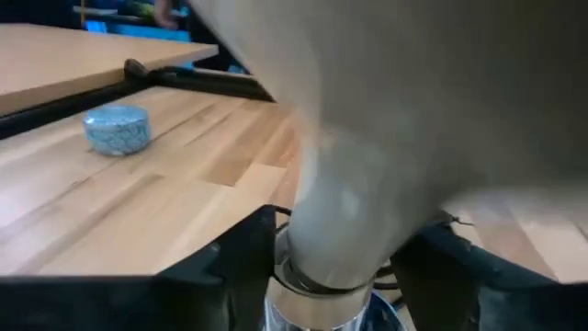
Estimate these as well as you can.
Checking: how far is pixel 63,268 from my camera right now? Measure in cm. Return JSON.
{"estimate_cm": 19.0}

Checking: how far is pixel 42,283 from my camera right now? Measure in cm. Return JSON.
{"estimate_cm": 3.6}

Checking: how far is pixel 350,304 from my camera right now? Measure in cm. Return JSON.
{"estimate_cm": 9.3}

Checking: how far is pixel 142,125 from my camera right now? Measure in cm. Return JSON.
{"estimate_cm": 32.5}

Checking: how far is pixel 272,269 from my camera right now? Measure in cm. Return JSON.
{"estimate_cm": 9.5}

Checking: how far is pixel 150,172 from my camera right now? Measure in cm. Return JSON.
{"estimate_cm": 29.9}

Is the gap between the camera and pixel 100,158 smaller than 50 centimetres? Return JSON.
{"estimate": true}

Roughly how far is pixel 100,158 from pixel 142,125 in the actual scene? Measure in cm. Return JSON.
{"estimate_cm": 5.5}

